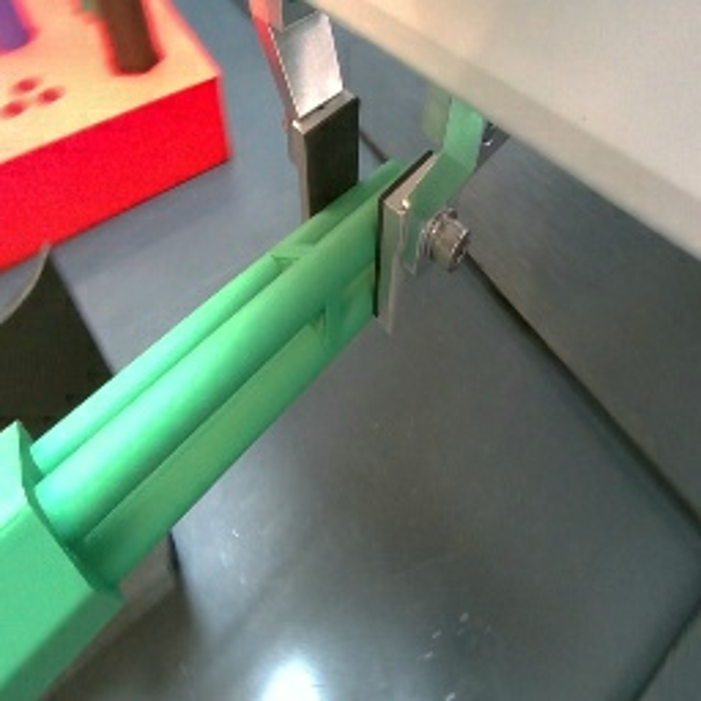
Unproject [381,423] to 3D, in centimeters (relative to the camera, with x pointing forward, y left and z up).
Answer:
(22.3, -2.1, -2.8)

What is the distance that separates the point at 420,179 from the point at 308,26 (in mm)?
46

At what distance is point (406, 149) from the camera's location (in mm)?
302

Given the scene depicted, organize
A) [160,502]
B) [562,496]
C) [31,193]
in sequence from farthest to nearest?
[31,193] → [562,496] → [160,502]

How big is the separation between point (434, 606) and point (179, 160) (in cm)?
26.3

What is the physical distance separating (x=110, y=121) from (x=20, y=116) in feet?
0.17

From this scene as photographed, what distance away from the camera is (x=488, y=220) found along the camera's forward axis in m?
0.26

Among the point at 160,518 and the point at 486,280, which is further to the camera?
the point at 486,280

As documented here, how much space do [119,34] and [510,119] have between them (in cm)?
28.0

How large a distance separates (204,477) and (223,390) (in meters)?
0.02

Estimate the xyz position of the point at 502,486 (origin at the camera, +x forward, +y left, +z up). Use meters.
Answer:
(0.208, -0.078, -0.050)

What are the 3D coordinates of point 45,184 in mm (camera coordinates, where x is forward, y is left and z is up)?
(253, 178, 74)

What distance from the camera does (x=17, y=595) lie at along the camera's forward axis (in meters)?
0.08

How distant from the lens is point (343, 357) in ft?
0.79

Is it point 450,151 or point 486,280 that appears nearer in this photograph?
point 450,151

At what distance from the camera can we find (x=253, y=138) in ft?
1.09

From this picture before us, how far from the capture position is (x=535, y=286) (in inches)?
9.58

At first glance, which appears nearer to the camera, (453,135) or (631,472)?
(453,135)

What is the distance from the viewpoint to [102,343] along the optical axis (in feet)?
0.79

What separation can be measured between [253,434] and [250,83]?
0.32 meters

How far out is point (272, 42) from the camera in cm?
11.8

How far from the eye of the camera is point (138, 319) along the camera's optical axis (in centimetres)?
25.0

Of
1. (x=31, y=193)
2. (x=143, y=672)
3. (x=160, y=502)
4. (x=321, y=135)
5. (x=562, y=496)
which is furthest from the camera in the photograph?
(x=31, y=193)
